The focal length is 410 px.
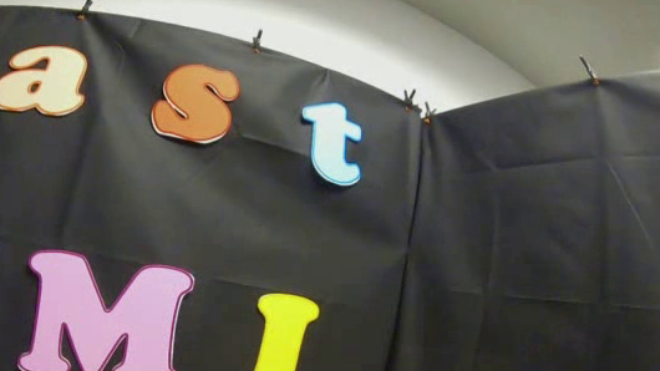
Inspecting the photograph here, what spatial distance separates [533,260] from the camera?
886mm

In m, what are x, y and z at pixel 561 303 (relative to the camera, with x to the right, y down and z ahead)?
(0.555, 0.250, 0.773)

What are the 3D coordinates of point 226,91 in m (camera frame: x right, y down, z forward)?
(-0.256, -0.293, 1.012)

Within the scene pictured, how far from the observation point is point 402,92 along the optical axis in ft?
5.00

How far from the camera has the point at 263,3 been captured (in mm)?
1490

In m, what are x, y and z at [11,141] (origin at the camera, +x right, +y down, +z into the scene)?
(-0.677, -0.164, 0.675)

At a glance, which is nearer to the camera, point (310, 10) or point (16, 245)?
point (16, 245)

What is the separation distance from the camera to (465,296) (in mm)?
971

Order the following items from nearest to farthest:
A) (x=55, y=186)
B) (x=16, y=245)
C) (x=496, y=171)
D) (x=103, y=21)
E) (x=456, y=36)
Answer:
(x=16, y=245) < (x=55, y=186) < (x=103, y=21) < (x=496, y=171) < (x=456, y=36)

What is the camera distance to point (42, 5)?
858 mm

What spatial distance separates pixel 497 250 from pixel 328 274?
1.514 ft

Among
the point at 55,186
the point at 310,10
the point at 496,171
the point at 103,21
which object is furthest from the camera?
the point at 310,10

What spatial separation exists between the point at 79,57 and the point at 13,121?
26.2 cm

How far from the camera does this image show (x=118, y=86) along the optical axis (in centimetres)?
86.2

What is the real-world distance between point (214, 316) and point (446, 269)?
2.116ft

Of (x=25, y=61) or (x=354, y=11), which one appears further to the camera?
(x=354, y=11)

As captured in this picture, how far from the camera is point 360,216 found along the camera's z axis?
3.637 ft

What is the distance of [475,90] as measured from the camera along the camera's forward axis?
2.08m

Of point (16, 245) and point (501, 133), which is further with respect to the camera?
point (501, 133)

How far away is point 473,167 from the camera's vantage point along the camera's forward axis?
1171mm

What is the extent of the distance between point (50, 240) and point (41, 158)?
0.715 feet

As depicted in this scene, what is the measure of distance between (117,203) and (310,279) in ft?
1.65

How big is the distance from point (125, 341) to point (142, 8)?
115.8cm
